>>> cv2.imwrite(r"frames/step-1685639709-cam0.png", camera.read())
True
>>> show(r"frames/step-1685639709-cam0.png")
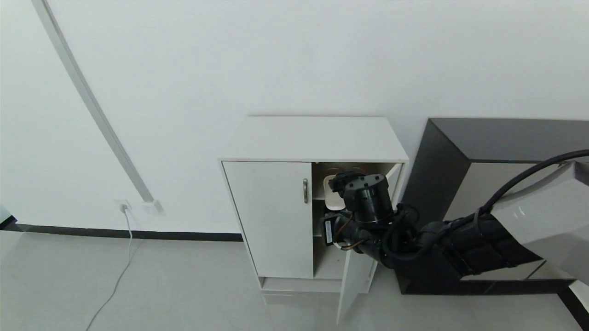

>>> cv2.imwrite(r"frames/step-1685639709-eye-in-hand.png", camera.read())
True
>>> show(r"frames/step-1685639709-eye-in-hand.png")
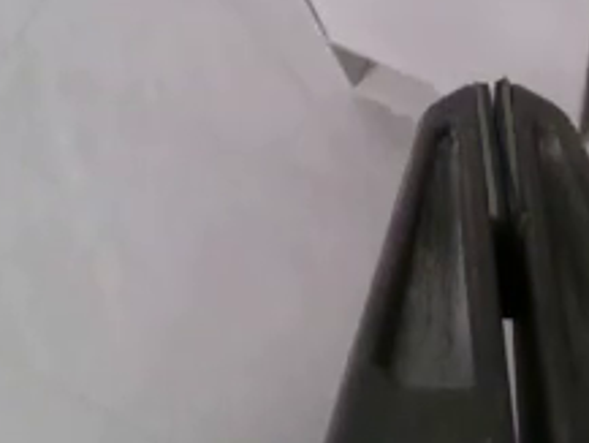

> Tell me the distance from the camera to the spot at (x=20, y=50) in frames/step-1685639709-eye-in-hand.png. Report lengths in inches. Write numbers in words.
forty-seven inches
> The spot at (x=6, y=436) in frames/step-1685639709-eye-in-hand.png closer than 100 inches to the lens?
yes
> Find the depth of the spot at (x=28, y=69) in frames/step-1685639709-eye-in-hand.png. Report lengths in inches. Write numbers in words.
forty-six inches
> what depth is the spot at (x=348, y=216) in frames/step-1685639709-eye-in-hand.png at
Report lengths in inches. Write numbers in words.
thirty-nine inches
